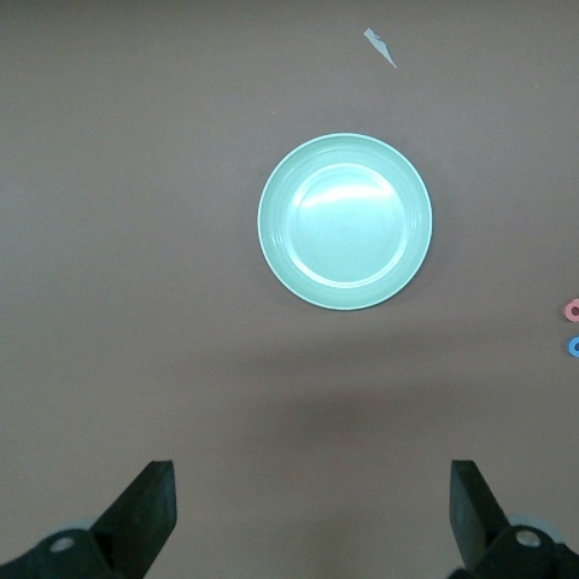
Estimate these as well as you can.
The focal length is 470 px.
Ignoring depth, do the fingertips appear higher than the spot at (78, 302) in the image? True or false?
false
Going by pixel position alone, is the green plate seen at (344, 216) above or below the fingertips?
above
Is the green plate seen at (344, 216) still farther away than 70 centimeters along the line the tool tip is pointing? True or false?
false
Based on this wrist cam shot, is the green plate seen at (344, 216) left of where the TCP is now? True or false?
false
